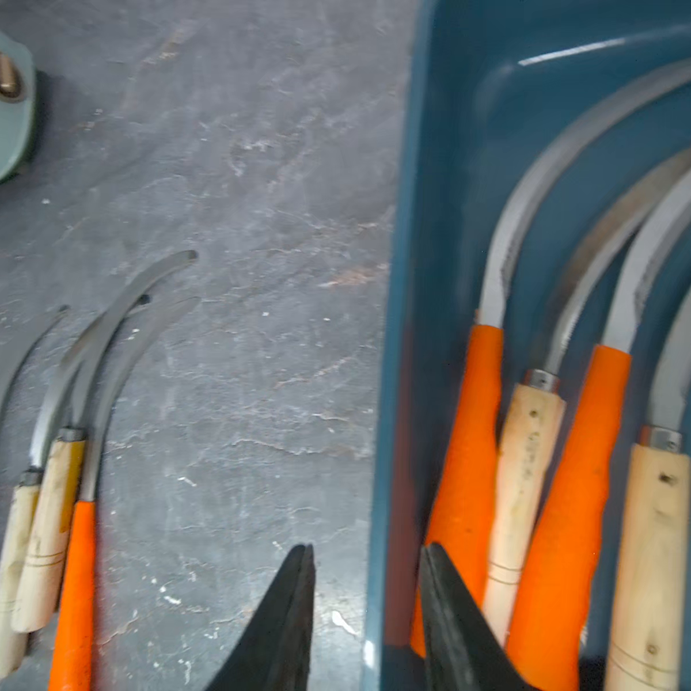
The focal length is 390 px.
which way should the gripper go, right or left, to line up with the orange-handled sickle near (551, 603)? Right
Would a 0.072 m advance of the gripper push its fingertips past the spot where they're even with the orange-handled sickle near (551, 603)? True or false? True
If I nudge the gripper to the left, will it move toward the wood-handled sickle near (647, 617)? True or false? False
